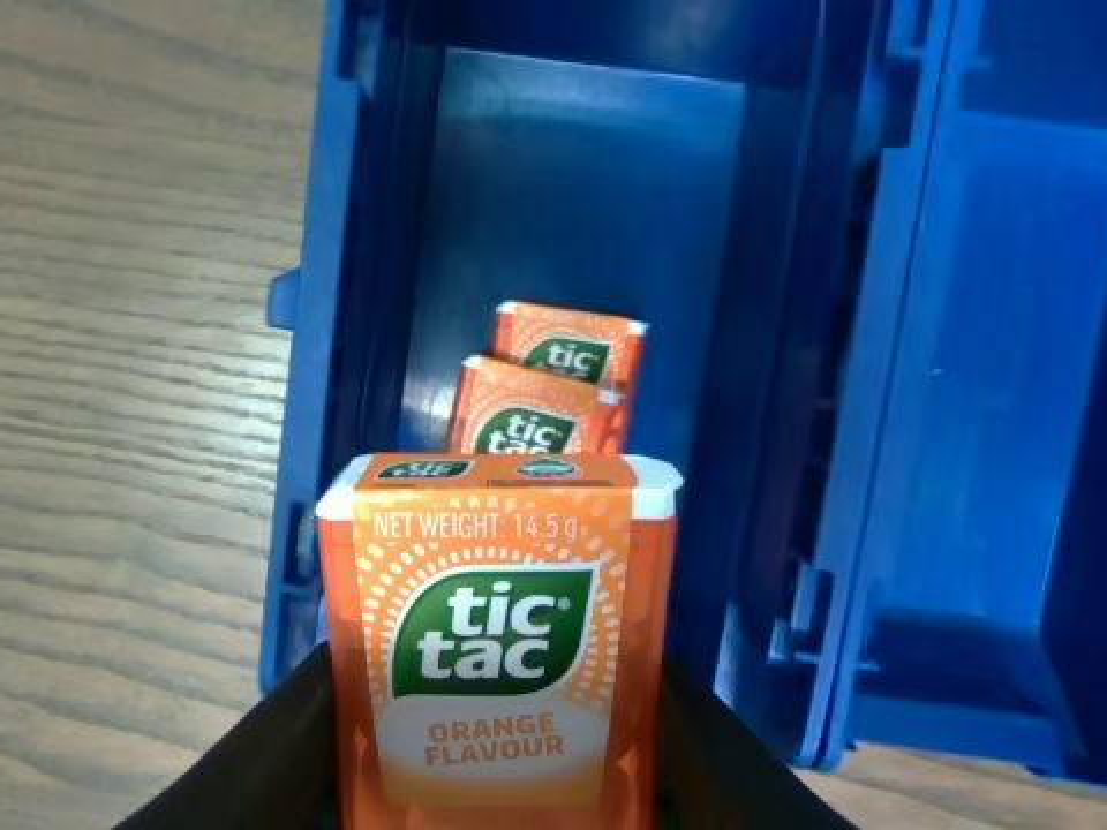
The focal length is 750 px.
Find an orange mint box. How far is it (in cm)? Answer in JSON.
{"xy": [494, 552], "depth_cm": 7.9}
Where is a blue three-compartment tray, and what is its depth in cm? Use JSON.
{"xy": [895, 194], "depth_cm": 11.7}
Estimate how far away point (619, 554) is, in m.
0.08
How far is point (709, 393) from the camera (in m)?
0.19
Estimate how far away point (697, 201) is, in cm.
19.8
